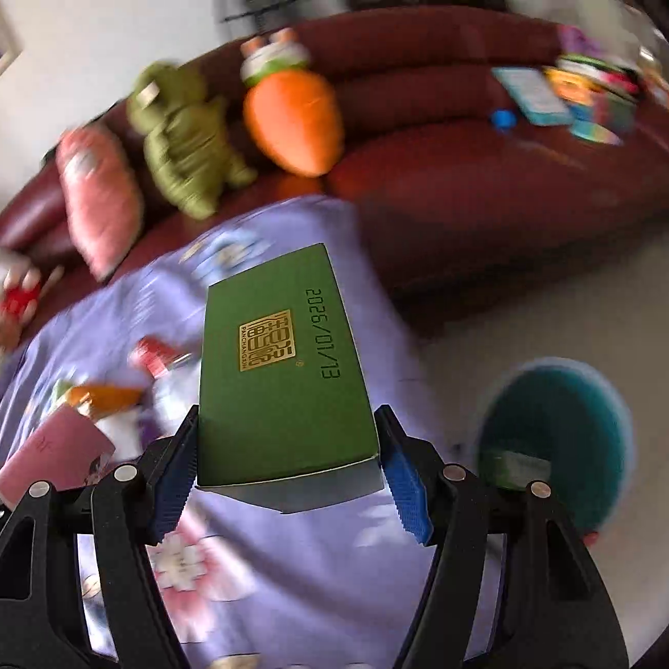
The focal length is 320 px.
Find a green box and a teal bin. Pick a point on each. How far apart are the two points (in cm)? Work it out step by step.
Green box: pixel (280, 366), depth ≈ 10.3 cm
Teal bin: pixel (553, 442), depth ≈ 32.7 cm
Difference across the image ≈ 42.0 cm
Depth difference = 32.7 - 10.3 = 22.4 cm
Distance = √(difference across the image² + depth difference²) = √(42.0² + 22.4²) = 47.6 cm
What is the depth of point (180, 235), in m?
0.77
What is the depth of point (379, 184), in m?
0.62
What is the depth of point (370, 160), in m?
0.71
